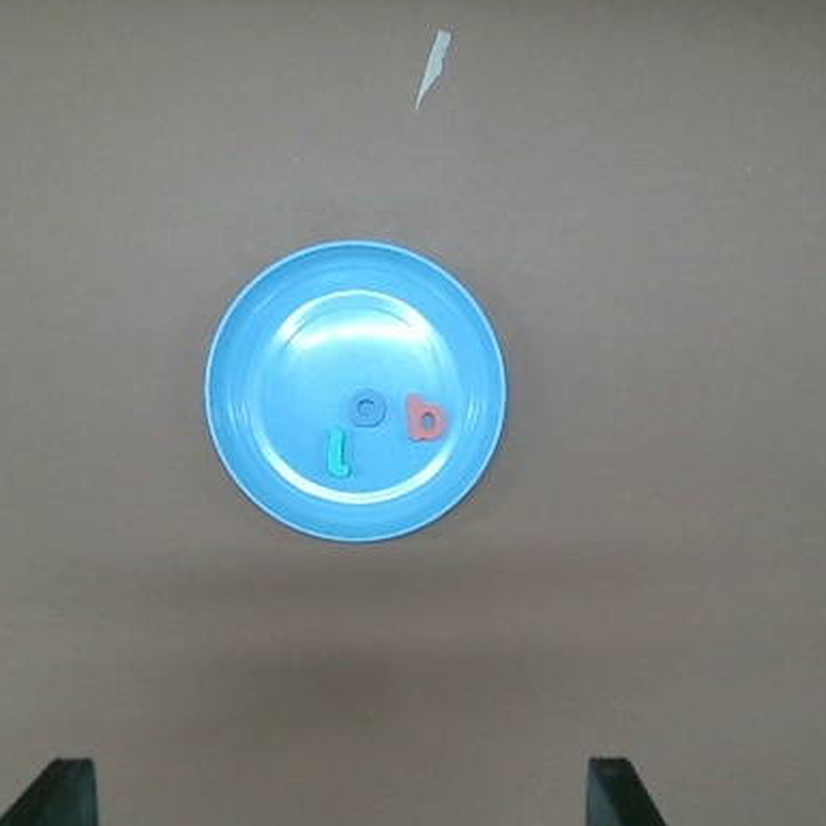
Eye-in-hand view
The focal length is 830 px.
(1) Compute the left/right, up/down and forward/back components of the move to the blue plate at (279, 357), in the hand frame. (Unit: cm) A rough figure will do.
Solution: left 7 centimetres, then up 10 centimetres, then forward 41 centimetres
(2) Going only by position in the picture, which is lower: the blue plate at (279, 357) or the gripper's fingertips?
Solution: the gripper's fingertips
